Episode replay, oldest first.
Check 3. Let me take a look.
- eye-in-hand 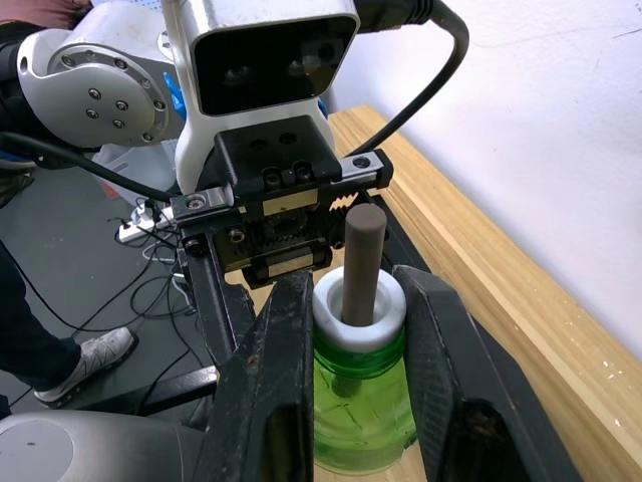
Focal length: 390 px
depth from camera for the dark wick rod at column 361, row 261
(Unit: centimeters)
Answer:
Approximately 7.6 centimeters.
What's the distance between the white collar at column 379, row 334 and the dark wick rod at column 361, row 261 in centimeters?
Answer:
Approximately 1.7 centimeters.
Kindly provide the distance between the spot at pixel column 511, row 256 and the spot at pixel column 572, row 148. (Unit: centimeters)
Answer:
Approximately 11.5 centimeters.
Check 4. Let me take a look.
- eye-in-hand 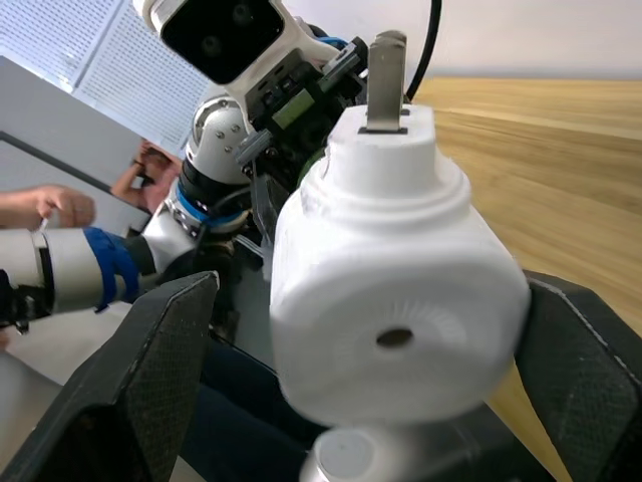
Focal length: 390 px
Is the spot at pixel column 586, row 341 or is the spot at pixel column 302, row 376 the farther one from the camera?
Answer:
The spot at pixel column 302, row 376.
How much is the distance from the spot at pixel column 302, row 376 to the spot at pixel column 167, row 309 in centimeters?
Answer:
Approximately 3.6 centimeters.
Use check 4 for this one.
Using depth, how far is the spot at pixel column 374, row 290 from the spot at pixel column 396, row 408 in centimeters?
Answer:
Approximately 4.1 centimeters.
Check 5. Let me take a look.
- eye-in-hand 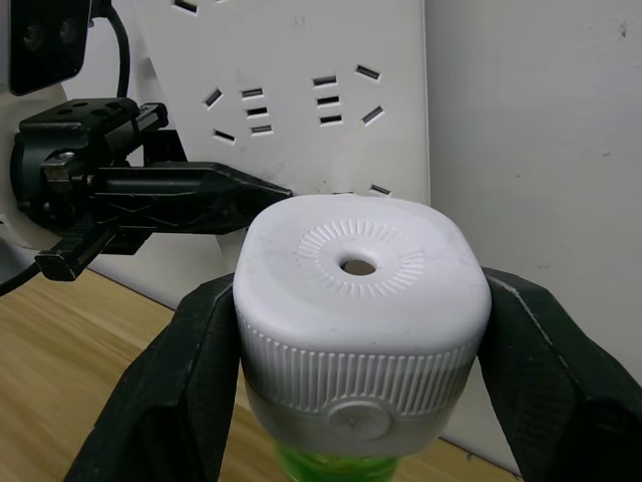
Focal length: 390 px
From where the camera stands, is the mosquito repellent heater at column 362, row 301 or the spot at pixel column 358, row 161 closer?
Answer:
The mosquito repellent heater at column 362, row 301.
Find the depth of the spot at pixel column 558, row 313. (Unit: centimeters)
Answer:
Approximately 7.1 centimeters.
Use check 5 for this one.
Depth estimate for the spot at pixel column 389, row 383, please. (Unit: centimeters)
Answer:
Approximately 7.3 centimeters.
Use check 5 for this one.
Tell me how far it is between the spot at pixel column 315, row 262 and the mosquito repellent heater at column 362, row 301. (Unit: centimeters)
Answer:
Approximately 1.6 centimeters.
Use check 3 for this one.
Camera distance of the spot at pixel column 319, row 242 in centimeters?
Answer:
Approximately 15.4 centimeters.
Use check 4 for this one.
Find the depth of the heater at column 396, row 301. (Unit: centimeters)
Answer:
Approximately 8.0 centimeters.
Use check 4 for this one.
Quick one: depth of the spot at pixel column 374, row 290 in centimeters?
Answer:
Approximately 7.7 centimeters.
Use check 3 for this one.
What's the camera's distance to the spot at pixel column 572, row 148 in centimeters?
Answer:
Approximately 33.2 centimeters.
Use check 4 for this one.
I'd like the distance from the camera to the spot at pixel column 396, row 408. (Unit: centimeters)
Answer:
Approximately 10.0 centimeters.
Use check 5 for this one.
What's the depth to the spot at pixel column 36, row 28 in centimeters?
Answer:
Approximately 11.6 centimeters.
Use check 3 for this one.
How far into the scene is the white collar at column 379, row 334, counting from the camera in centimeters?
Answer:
Approximately 8.2 centimeters.
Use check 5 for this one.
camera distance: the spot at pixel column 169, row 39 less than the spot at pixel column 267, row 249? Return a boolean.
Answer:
False
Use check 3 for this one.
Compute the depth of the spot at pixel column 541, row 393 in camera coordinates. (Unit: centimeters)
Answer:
Approximately 29.6 centimeters.
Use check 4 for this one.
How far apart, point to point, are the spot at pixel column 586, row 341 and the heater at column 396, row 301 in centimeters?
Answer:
Approximately 3.3 centimeters.
